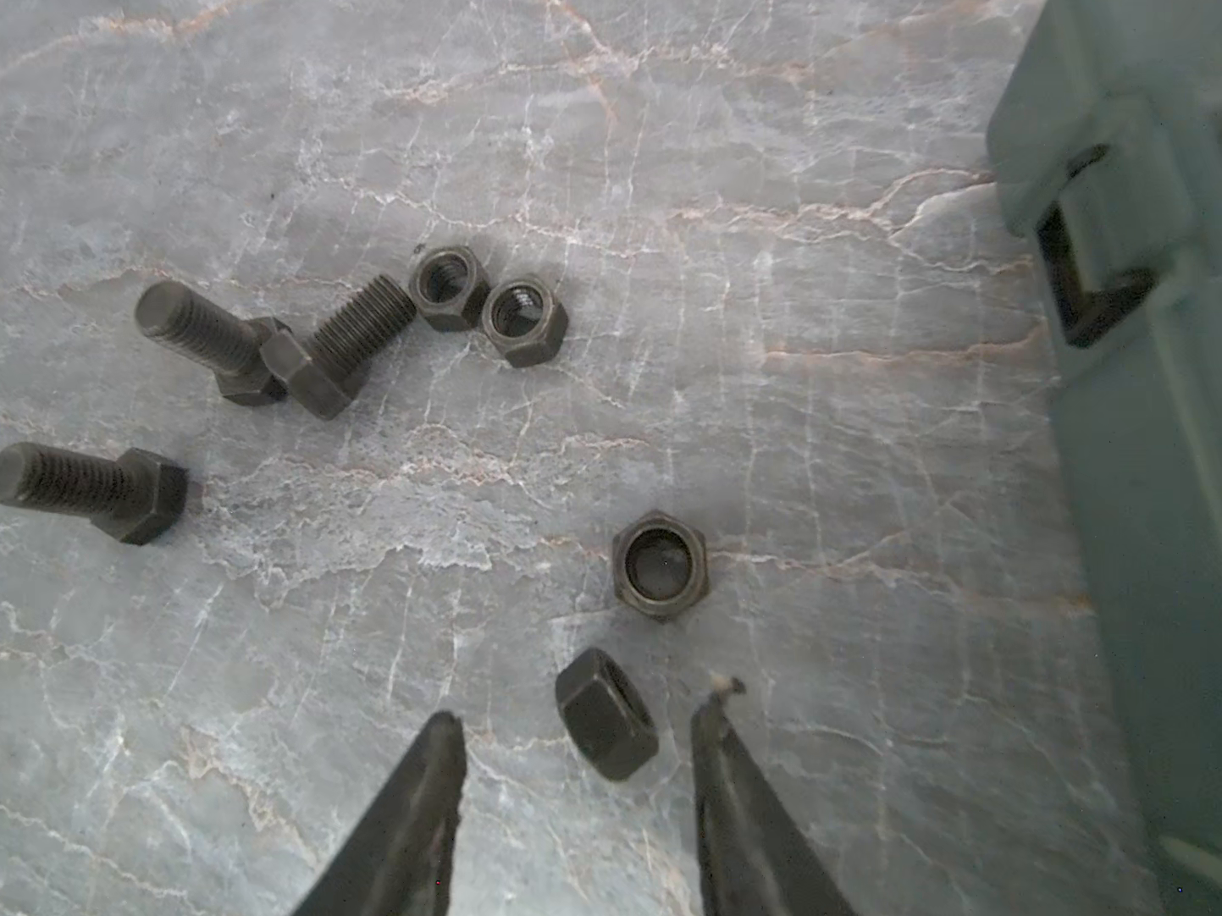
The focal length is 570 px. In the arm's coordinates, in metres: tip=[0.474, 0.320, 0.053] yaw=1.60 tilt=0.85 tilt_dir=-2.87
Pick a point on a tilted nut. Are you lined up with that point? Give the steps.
Tilted nut: pixel (605, 714)
Spot straight below the gripper: (591, 728)
Gap right in the picture ≈ 0.003 m
Gap up in the picture ≈ 0.002 m
Picture right, in the arm's axes = (cos(yaw), sin(yaw)) = (cos(1.60), sin(1.60)) = (-0.029, 1.000)
Picture up, in the arm's axes = (-sin(yaw), cos(yaw)) = (-1.000, -0.029)
Move = gap right * picture right + gap up * picture up = 0.003 * (-0.029, 1.000) + 0.002 * (-1.000, -0.029) = (-0.002, 0.003) m
New position = tip + move = (0.474, 0.320) + (-0.002, 0.003) = (0.472, 0.323) m
Distance to move = sqrt((-0.002)^2 + 0.003^2) = 0.004 m
Lined up (within 0.02 m)? 0.004 < 0.02, so yes
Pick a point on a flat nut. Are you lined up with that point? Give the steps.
Flat nut: pixel (658, 564)
Spot straight below the gripper: (591, 728)
Gap right in the picture ≈ 0.013 m
Gap up in the picture ≈ 0.031 m
Picture right, in the arm's axes = (cos(yaw), sin(yaw)) = (cos(1.60), sin(1.60)) = (-0.029, 1.000)
Picture up, in the arm's axes = (-sin(yaw), cos(yaw)) = (-1.000, -0.029)
Move = gap right * picture right + gap up * picture up = 0.013 * (-0.029, 1.000) + 0.031 * (-1.000, -0.029) = (-0.031, 0.012) m
New position = tip + move = (0.474, 0.320) + (-0.031, 0.012) = (0.443, 0.332) m
Distance to move = sqrt((-0.031)^2 + 0.012^2) = 0.033 m
Lined up (within 0.02 m)? 0.033 >= 0.02, so no
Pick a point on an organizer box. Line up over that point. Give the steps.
Organizer box: pixel (1187, 372)
Spot straight below the gripper: (591, 728)
Gap right in the picture ≈ 0.098 m
Gap up in the picture ≈ 0.050 m
Picture right, in the arm's axes = (cos(yaw), sin(yaw)) = (cos(1.60), sin(1.60)) = (-0.029, 1.000)
Picture up, in the arm's axes = (-sin(yaw), cos(yaw)) = (-1.000, -0.029)
Move = gap right * picture right + gap up * picture up = 0.098 * (-0.029, 1.000) + 0.050 * (-1.000, -0.029) = (-0.053, 0.097) m
New position = tip + move = (0.474, 0.320) + (-0.053, 0.097) = (0.421, 0.417) m
Distance to move = sqrt((-0.053)^2 + 0.097^2) = 0.111 m
Lined up already (within 0.02 m)? 0.111 >= 0.02, so no
